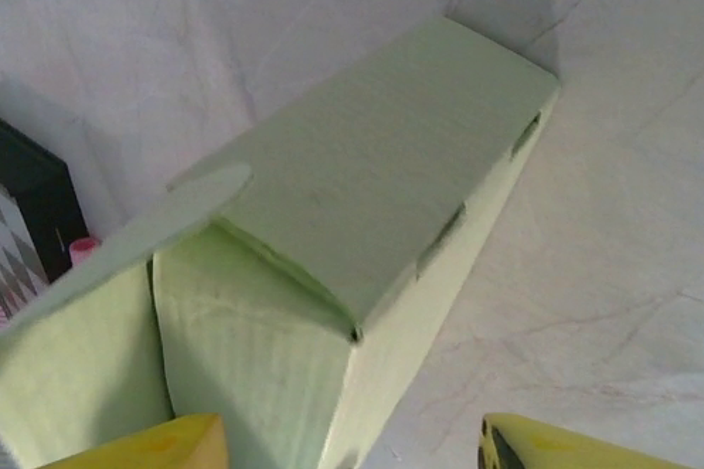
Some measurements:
- the paper box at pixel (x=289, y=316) depth (centimetres): 9.3
- horizontal and vertical fingertip correction for the paper box (centimetres; count right and up as positive): (-1.0, 1.9)
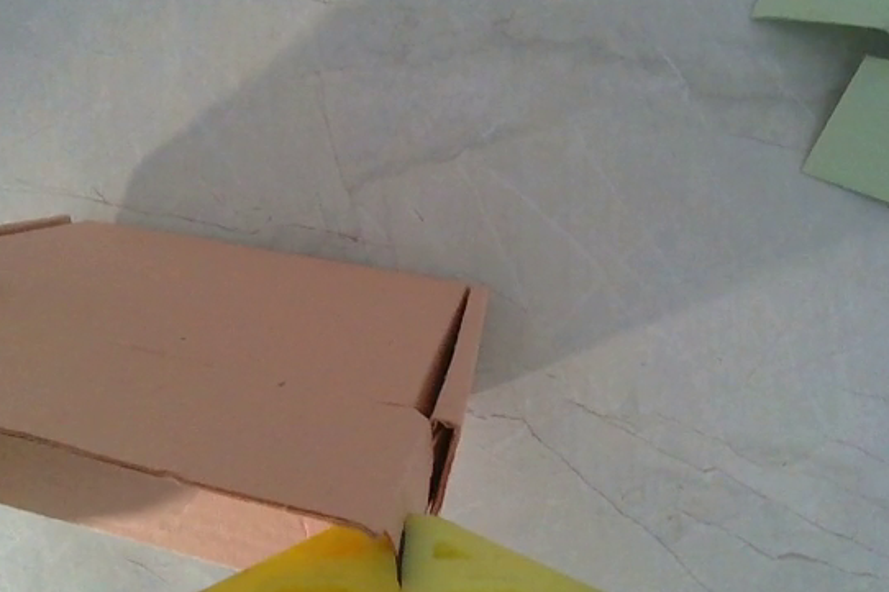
- the box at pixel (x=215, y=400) depth (centimetres): 9.8
- horizontal and vertical fingertip correction for the box (centimetres; use signs: + is right and up): (-2.8, 1.7)
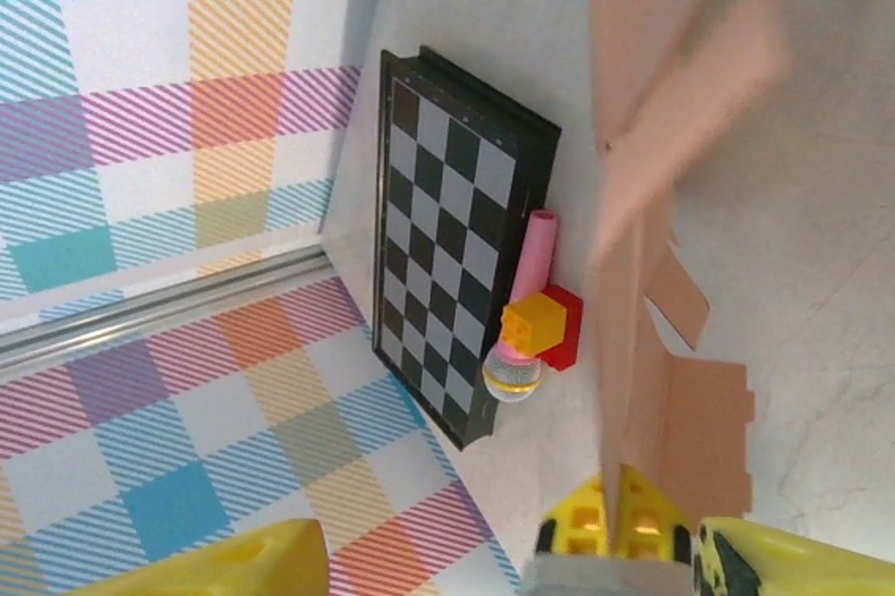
- the pink cylinder at pixel (x=543, y=226) depth (centimetres): 47.5
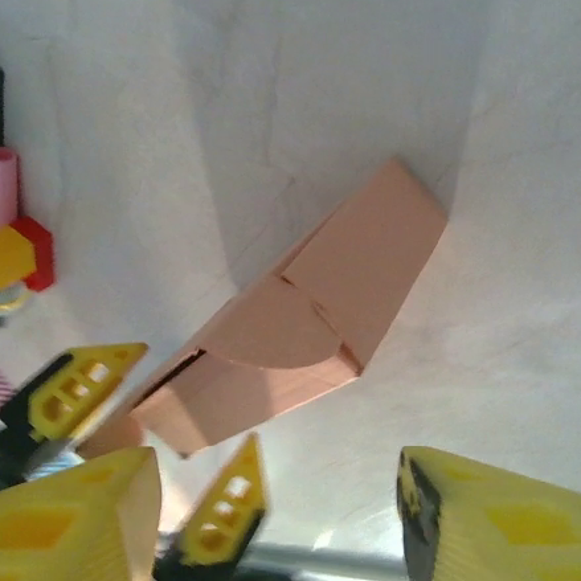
- the pink cylinder depth (centimetres): 42.4
